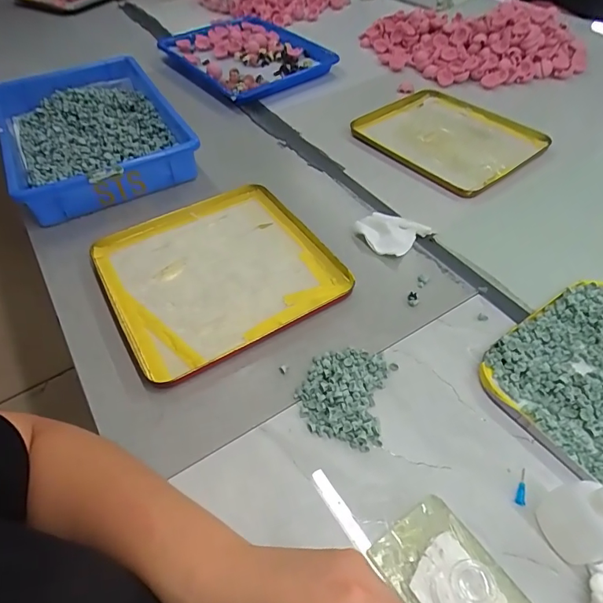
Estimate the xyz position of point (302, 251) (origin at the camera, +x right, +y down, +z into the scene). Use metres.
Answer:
(0.002, -0.060, 0.525)

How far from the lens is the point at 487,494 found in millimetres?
343

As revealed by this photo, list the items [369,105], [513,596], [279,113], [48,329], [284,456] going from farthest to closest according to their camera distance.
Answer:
1. [48,329]
2. [279,113]
3. [369,105]
4. [284,456]
5. [513,596]

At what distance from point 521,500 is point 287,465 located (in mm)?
185

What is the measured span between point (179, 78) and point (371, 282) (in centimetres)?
75.7

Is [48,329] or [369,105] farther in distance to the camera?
[48,329]

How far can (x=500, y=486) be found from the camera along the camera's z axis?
0.35m

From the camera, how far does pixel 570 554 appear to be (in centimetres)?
30.6

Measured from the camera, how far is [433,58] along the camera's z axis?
83.1 cm

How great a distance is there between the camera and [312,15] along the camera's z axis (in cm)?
106.2

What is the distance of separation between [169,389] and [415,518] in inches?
9.61

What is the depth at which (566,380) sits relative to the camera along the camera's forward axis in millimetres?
388

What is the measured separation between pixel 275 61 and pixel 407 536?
2.875 ft

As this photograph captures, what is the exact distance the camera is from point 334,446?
375 mm

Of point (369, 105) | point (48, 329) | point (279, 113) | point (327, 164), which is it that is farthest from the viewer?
point (48, 329)

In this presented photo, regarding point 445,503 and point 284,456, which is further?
point 284,456

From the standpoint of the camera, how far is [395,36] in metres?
0.90

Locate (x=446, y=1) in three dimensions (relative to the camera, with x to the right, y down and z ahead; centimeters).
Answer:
(35.0, -72.4, 106.0)

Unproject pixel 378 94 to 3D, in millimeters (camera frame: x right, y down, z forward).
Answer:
(135, -366, 775)

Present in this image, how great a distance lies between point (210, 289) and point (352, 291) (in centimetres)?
16.2

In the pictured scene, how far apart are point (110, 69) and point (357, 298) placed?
688 mm

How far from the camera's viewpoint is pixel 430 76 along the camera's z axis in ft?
2.69
